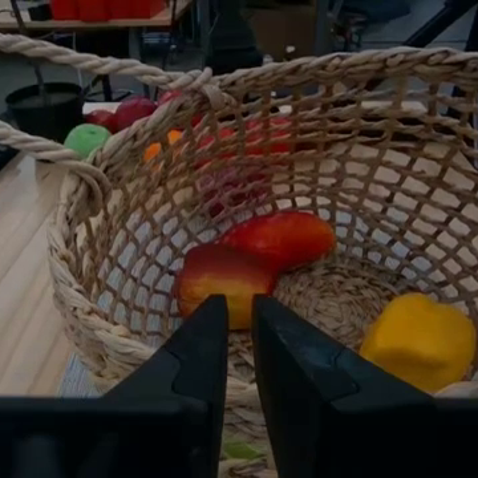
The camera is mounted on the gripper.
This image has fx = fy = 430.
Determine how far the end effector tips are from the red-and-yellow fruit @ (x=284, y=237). approx 22.2 cm
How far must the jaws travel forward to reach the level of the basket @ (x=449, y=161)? 20.3 cm from the fingertips.
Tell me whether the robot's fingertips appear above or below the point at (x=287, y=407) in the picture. The robot's fingertips appear above the point at (x=287, y=407) in the picture.
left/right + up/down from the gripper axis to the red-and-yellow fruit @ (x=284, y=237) Go 4.8 cm right and 5.0 cm down.
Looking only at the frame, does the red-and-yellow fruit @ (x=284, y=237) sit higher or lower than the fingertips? The red-and-yellow fruit @ (x=284, y=237) is higher in the frame.
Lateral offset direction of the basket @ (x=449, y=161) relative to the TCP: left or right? From what I can see, right.
